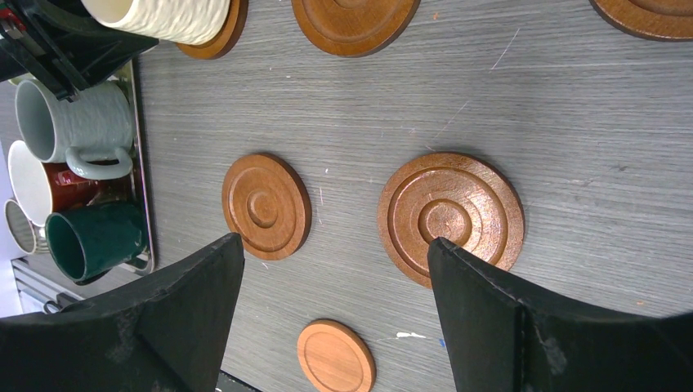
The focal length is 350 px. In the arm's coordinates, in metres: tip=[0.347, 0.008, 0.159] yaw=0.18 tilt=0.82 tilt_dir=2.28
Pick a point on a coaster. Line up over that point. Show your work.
Coaster: at (449, 199)
Going straight down, the gripper lands at: (424, 192)
Gap right in the image ≈ 0.019 m
Gap up in the image ≈ -0.004 m
Image right, in the arm's axes = (cos(yaw), sin(yaw)) = (cos(0.18), sin(0.18)) = (0.984, 0.179)
Image up, in the arm's axes = (-sin(yaw), cos(yaw)) = (-0.179, 0.984)
Move = gap right × image right + gap up × image up = 0.019 × (0.984, 0.179) + (-0.004) × (-0.179, 0.984) = (0.019, -0.001) m
Target = tip + move = (0.347, 0.008) + (0.019, -0.001) = (0.366, 0.007) m
Length of the move = √(0.019² + (-0.001)²) = 0.019 m
Already lined up (within 0.02 m)? 0.019 < 0.02, so yes
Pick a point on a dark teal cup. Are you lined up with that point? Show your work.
Dark teal cup: at (95, 233)
Going straight down, the gripper lands at: (424, 192)
Gap right in the image ≈ -0.385 m
Gap up in the image ≈ -0.072 m
Image right, in the arm's axes = (cos(yaw), sin(yaw)) = (cos(0.18), sin(0.18)) = (0.984, 0.179)
Image up, in the arm's axes = (-sin(yaw), cos(yaw)) = (-0.179, 0.984)
Move = gap right × image right + gap up × image up = -0.385 × (0.984, 0.179) + (-0.072) × (-0.179, 0.984) = (-0.366, -0.140) m
Target = tip + move = (0.347, 0.008) + (-0.366, -0.140) = (-0.019, -0.132) m
Length of the move = √((-0.366)² + (-0.140)²) = 0.392 m
Lined up (within 0.02 m)? 0.392 ≥ 0.02, so no
